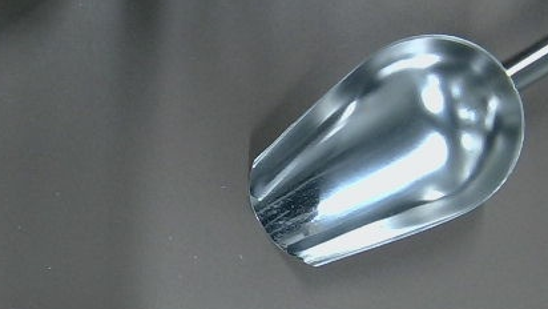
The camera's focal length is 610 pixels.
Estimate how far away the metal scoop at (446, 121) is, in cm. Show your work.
True span ≈ 9.6 cm
Opposite edges: (413, 37), (480, 204)
Span in the image = √((480 - 413)² + (204 - 37)²) = 180 px
Distance = focal length × true span / span in the image = 610 × 9.6 / 180 = 32.5 cm
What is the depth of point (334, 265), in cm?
36.5
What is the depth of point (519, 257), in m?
0.36
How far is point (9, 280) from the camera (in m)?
0.37
